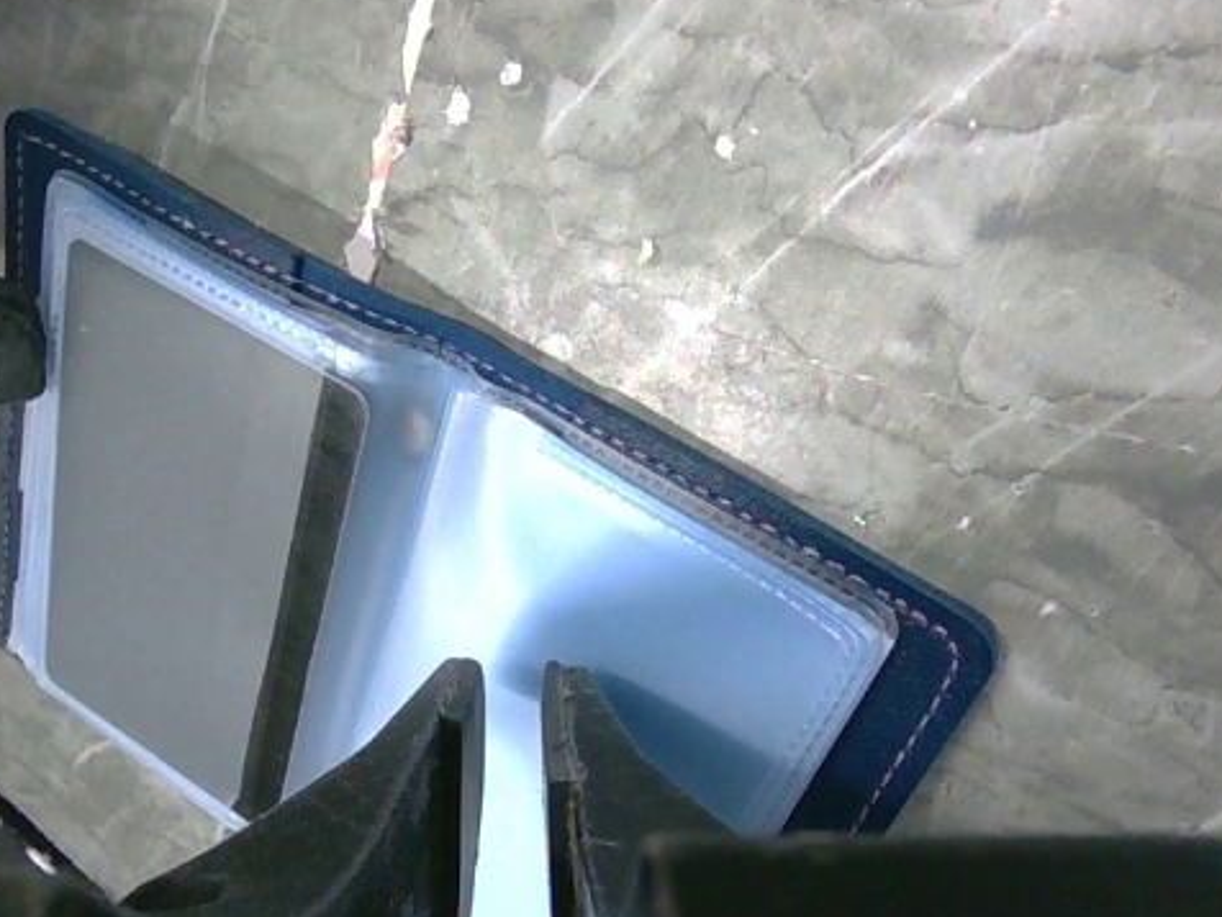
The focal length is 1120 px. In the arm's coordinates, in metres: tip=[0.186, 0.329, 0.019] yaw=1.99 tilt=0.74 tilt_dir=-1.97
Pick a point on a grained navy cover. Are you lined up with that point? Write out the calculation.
Grained navy cover: pixel (940, 661)
Spot straight below the gripper: (559, 660)
Error right in the picture ≈ 0.053 m
Error up in the picture ≈ 0.015 m
Picture right, in the arm's axes = (cos(yaw), sin(yaw)) = (cos(1.99), sin(1.99)) = (-0.407, 0.913)
Picture up, in the arm's axes = (-sin(yaw), cos(yaw)) = (-0.913, -0.407)
Move = error right * picture right + error up * picture up = 0.053 * (-0.407, 0.913) + 0.015 * (-0.913, -0.407) = (-0.035, 0.042) m
Target = tip + move = (0.186, 0.329) + (-0.035, 0.042) = (0.151, 0.371) m
Length of the move = sqrt((-0.035)^2 + 0.042^2) = 0.055 m
Lined up (within 0.02 m)? 0.055 >= 0.02, so no
